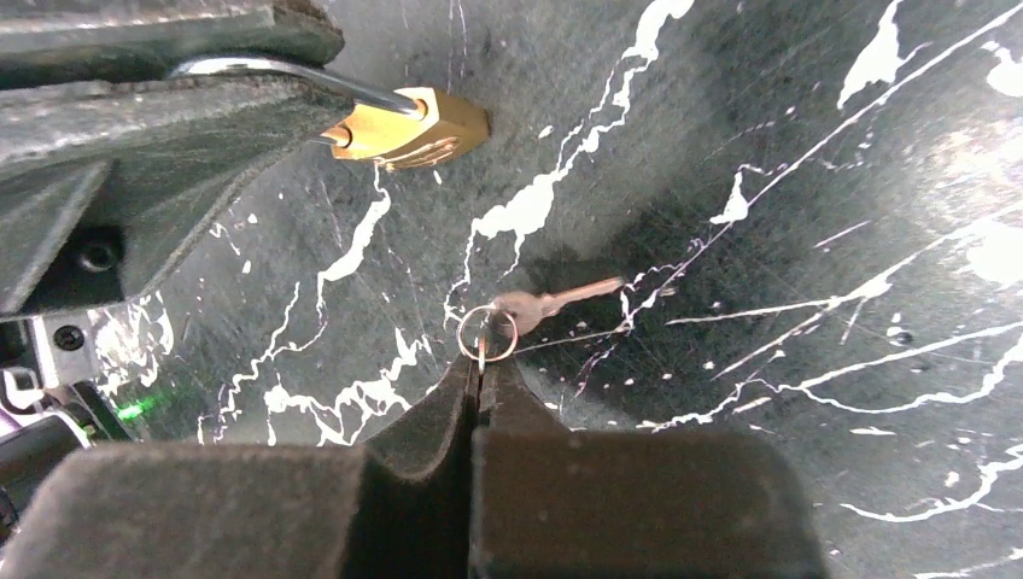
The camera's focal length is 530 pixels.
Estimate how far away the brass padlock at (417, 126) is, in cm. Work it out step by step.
Actual size ≈ 3.9 cm
Edges: (327, 138), (487, 118)
Size in the image = √((487 − 327)² + (138 − 118)²) = 161 px
Depth = focal length × actual size / size in the image = 530 × 3.9 / 161 = 12.8 cm
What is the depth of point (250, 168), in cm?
9.5
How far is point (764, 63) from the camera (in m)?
0.099
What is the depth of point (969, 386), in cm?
10.0
